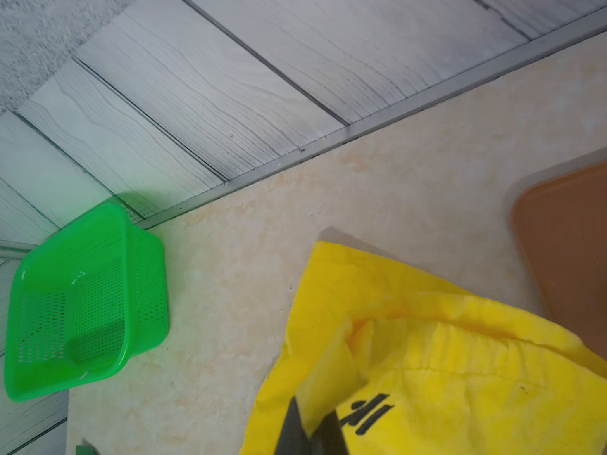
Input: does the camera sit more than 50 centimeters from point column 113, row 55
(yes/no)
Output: No.
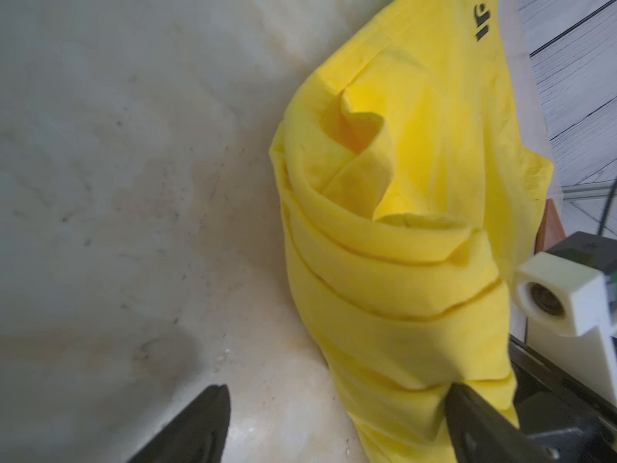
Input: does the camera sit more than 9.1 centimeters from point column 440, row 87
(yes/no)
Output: Yes.
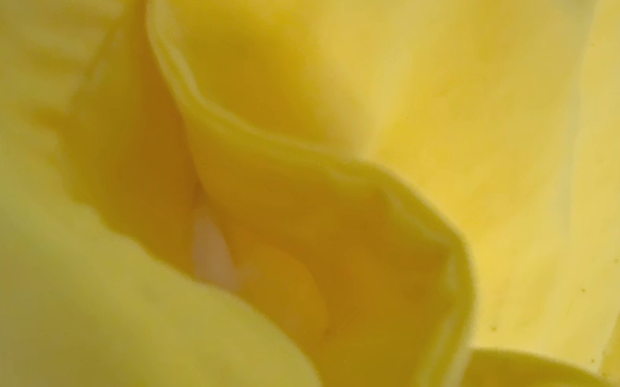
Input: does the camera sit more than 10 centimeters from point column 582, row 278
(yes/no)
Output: Yes.
